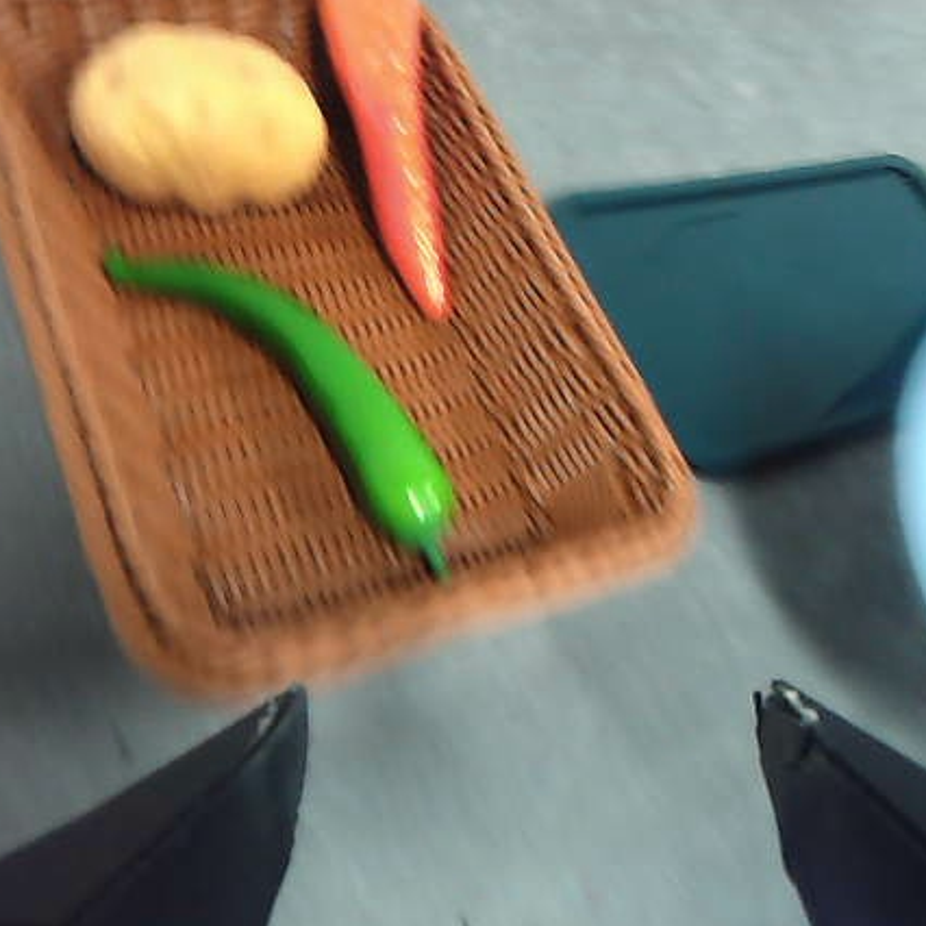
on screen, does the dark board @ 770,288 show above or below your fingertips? above
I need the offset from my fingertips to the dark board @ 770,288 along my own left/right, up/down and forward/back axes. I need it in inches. right by 4.7 inches / up by 0.2 inches / forward by 15.9 inches
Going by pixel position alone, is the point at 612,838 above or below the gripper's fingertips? below
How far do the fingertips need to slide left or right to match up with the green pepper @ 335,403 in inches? left by 2.8 inches
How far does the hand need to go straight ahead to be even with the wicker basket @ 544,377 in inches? approximately 10.5 inches
